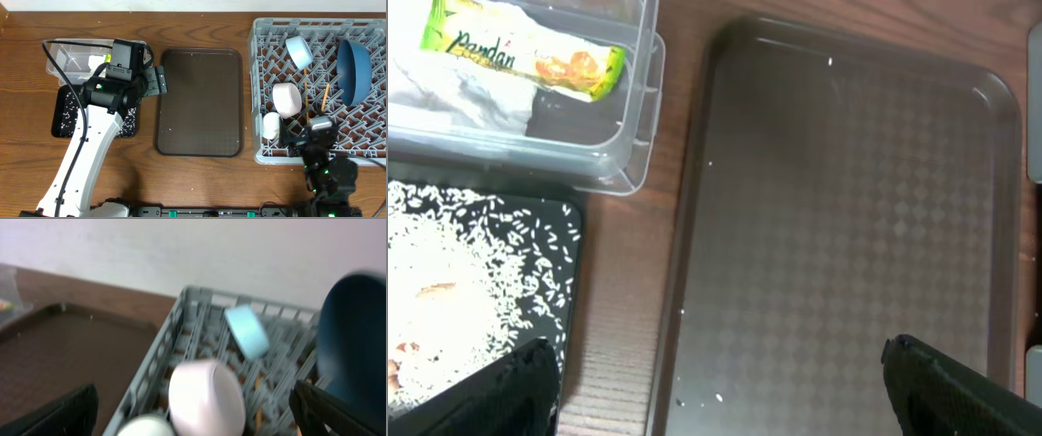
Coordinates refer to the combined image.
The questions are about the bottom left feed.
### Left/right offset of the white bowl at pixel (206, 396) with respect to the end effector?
right by 0.6 in

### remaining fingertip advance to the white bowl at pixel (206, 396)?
3.6 in

